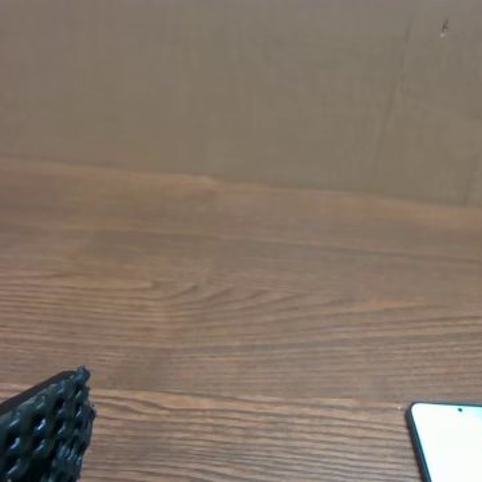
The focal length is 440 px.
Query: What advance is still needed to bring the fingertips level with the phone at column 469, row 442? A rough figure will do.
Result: 13 cm
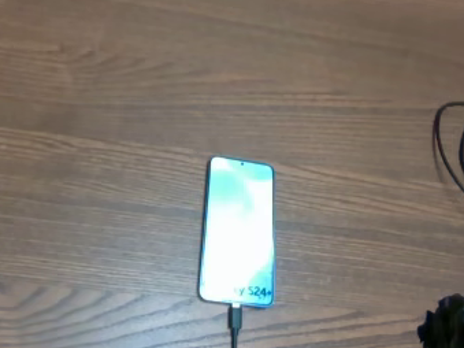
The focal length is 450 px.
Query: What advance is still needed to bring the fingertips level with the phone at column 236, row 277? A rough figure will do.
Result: 28 cm
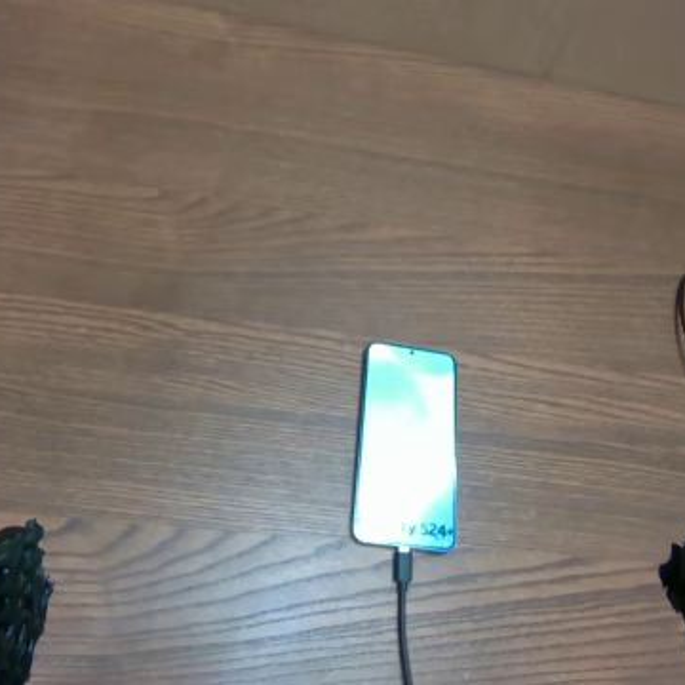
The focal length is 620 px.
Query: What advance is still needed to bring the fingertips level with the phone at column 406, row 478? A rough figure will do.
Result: 30 cm
